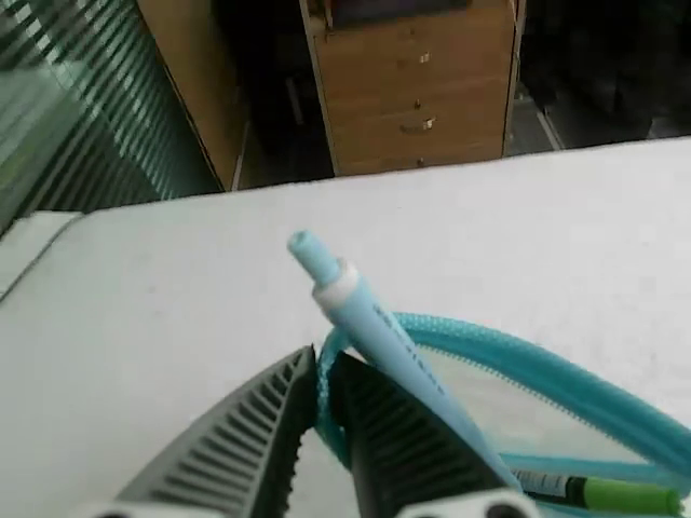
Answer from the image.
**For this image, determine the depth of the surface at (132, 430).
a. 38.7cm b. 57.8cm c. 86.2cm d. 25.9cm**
a.

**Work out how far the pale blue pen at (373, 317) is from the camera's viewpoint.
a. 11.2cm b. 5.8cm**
a.

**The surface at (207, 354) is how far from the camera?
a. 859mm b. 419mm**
b.

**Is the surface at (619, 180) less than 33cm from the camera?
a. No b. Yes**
a.

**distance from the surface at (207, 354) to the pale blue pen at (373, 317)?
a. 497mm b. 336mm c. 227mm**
b.

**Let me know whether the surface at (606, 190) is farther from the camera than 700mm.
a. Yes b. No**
b.

